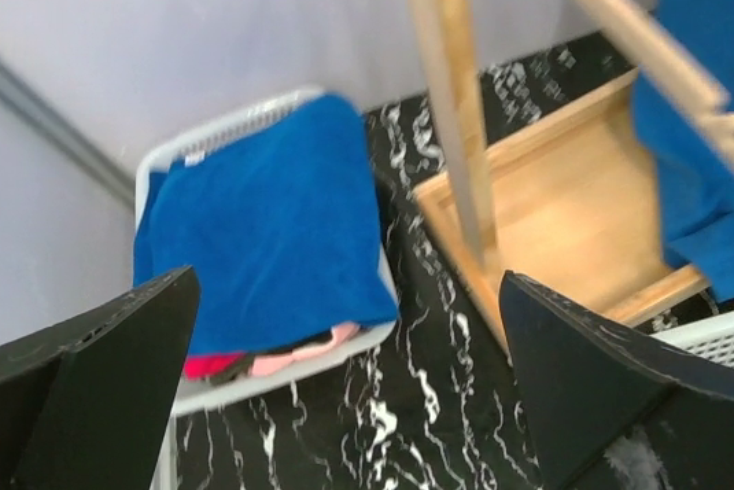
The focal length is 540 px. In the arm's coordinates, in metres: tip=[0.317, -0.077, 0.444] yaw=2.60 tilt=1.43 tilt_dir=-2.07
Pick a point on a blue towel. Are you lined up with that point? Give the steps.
Blue towel: pixel (275, 217)
Going straight down, the gripper lands at: (470, 469)
Error right in the picture ≈ -0.166 m
Error up in the picture ≈ 0.226 m
Picture right, in the arm's axes = (cos(yaw), sin(yaw)) = (cos(2.60), sin(2.60)) = (-0.857, 0.516)
Picture up, in the arm's axes = (-sin(yaw), cos(yaw)) = (-0.516, -0.857)
Move = error right × picture right + error up × picture up = -0.166 × (-0.857, 0.516) + 0.226 × (-0.516, -0.857) = (0.026, -0.279) m
New position = tip + move = (0.317, -0.077) + (0.026, -0.279) = (0.343, -0.356) m
Distance to move = √(0.026² + (-0.279)²) = 0.280 m
Lined up (within 0.02 m)? 0.280 ≥ 0.02, so no
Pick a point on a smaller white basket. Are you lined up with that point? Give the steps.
Smaller white basket: pixel (195, 395)
Going straight down, the gripper lands at: (470, 469)
Error right in the picture ≈ -0.244 m
Error up in the picture ≈ 0.057 m
Picture right, in the arm's axes = (cos(yaw), sin(yaw)) = (cos(2.60), sin(2.60)) = (-0.857, 0.516)
Picture up, in the arm's axes = (-sin(yaw), cos(yaw)) = (-0.516, -0.857)
Move = error right × picture right + error up × picture up = -0.244 × (-0.857, 0.516) + 0.057 × (-0.516, -0.857) = (0.180, -0.175) m
New position = tip + move = (0.317, -0.077) + (0.180, -0.175) = (0.497, -0.252) m
Distance to move = √(0.180² + (-0.175)²) = 0.251 m
Lined up (within 0.02 m)? 0.251 ≥ 0.02, so no
